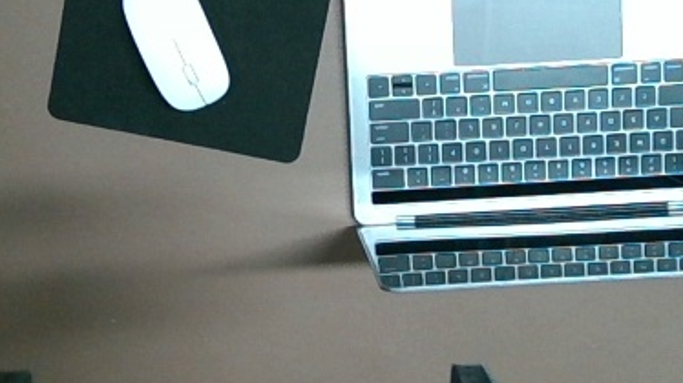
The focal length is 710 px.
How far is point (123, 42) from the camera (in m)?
0.562
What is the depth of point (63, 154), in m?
0.571
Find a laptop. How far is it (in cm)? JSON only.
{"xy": [537, 92], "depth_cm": 56.0}
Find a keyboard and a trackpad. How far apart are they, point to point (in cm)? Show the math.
Keyboard: pixel (559, 128), depth ≈ 56.2 cm
Trackpad: pixel (523, 8), depth ≈ 55.5 cm
Difference in the image plane ≈ 10.0 cm
Depth difference = 56.2 - 55.5 = 0.7 cm
Straight-line distance = sqrt(difference in the image plane^2 + depth difference^2) = sqrt(10.0^2 + 0.7^2) = 10.0 cm
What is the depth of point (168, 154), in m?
0.571
